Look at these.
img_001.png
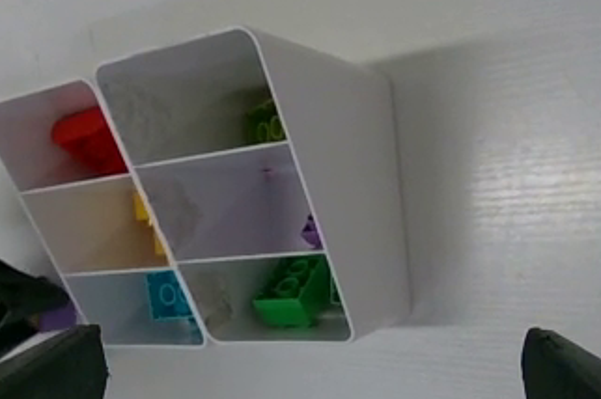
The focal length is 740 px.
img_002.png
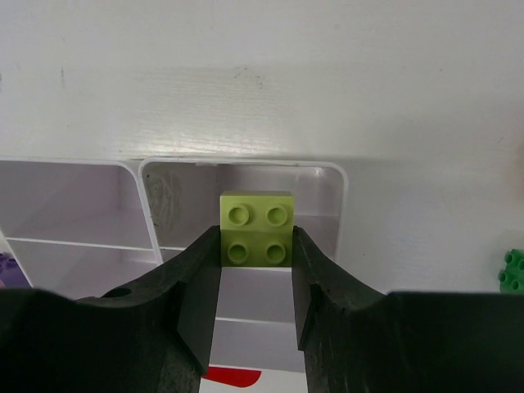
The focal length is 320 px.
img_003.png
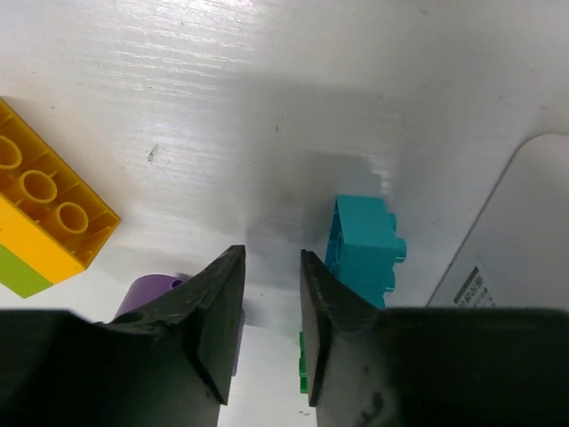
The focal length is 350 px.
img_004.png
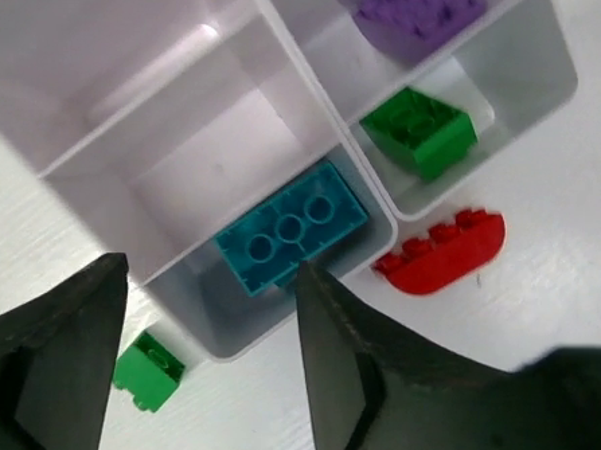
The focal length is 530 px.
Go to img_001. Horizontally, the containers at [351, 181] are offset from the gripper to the right.
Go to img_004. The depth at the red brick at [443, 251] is 25.3 centimeters.
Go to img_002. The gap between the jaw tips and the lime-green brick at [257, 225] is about 1.2 centimeters.
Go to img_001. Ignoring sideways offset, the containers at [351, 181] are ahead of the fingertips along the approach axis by 17.8 centimeters.
